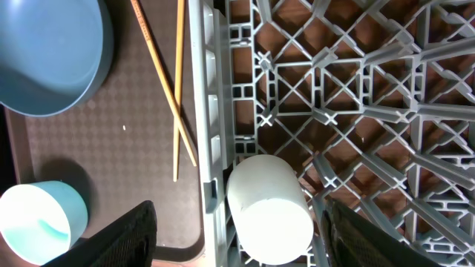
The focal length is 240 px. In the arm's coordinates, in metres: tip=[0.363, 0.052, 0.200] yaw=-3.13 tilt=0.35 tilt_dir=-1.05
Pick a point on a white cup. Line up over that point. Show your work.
White cup: at (266, 199)
Going straight down, the gripper lands at: (265, 141)
Gap right in the picture: about 0.008 m
Gap up in the picture: about -0.026 m
Picture right, in the arm's axes = (cos(yaw), sin(yaw)) = (cos(-3.13), sin(-3.13)) = (-1.000, -0.012)
Picture up, in the arm's axes = (-sin(yaw), cos(yaw)) = (0.012, -1.000)
Move = gap right * picture right + gap up * picture up = 0.008 * (-1.000, -0.012) + (-0.026) * (0.012, -1.000) = (-0.008, 0.026) m
New position = tip + move = (0.363, 0.052) + (-0.008, 0.026) = (0.355, 0.078) m
Length of the move = sqrt((-0.008)^2 + 0.026^2) = 0.027 m
Already lined up (within 0.02 m)? 0.027 >= 0.02, so no
